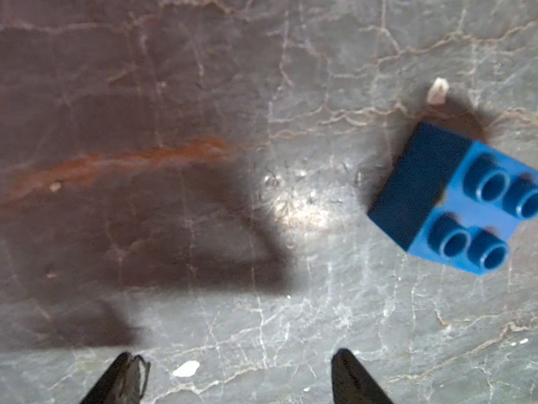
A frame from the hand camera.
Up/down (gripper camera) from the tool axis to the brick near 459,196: Up.
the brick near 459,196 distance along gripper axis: 0.4 in.
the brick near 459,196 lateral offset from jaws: 2.3 in to the right.
